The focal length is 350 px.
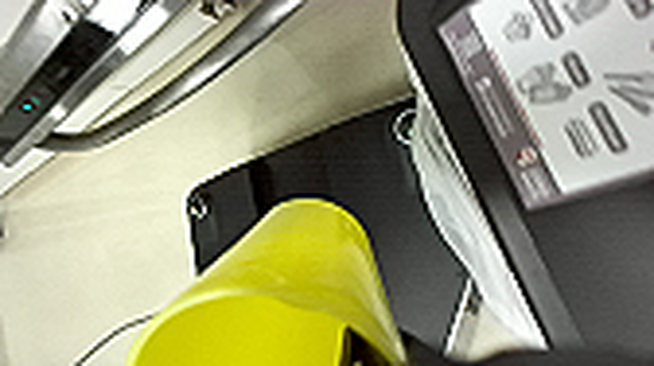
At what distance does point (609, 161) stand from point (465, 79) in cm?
7.6

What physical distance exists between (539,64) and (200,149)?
1183 mm

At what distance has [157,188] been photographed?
1.373 metres

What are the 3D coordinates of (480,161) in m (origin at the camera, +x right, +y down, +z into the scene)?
(0.083, -0.012, 0.190)

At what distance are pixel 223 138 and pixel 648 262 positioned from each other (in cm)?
112.0

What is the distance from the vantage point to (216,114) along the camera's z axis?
3.800ft

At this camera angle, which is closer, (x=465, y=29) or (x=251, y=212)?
(x=465, y=29)

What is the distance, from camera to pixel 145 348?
4.58 inches

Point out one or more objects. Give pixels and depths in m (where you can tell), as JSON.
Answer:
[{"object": "yellow bowl", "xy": [278, 293], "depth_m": 0.107}, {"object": "pale floor", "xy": [107, 243], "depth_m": 1.630}, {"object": "steel bar handle", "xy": [165, 87]}]

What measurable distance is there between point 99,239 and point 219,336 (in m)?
1.852

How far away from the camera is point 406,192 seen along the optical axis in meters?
0.560

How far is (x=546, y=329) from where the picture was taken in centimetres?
17.8

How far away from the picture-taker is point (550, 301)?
0.571 feet

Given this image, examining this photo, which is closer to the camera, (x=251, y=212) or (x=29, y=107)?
(x=29, y=107)

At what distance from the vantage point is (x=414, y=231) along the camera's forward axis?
55.5 cm

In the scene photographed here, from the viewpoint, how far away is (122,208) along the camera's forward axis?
1523 millimetres

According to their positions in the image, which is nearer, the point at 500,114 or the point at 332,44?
the point at 500,114

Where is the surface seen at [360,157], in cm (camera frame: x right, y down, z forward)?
(5.8, -4.4, 60.3)
